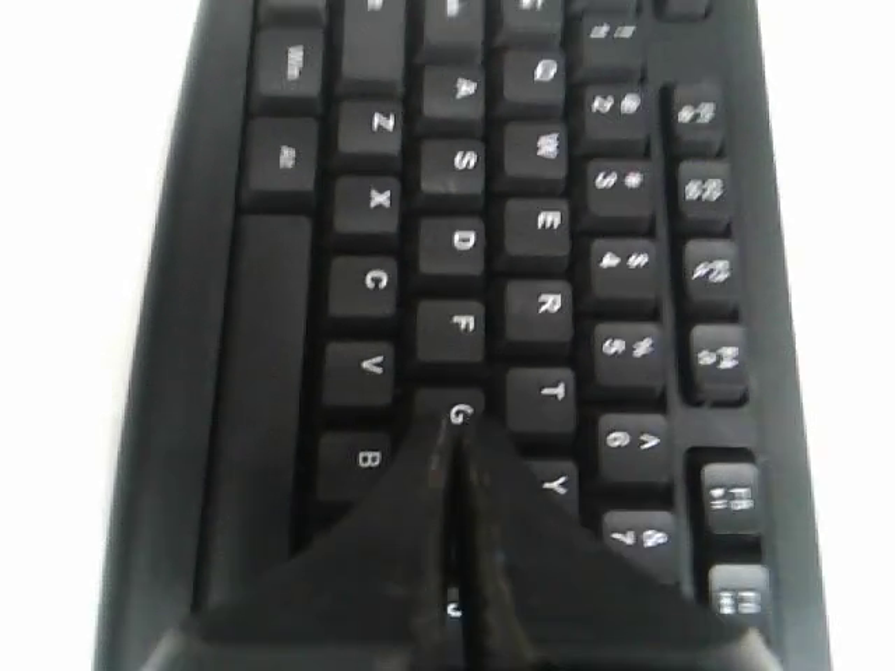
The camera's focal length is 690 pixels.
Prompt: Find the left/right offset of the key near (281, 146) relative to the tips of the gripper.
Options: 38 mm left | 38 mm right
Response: 38 mm left

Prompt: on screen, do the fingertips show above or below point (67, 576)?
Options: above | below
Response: above

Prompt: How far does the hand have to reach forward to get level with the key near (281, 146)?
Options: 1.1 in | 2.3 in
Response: 2.3 in

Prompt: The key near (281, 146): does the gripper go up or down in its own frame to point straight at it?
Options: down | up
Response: up

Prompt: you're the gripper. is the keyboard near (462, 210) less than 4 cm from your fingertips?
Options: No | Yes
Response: No

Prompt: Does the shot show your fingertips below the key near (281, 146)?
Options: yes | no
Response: yes

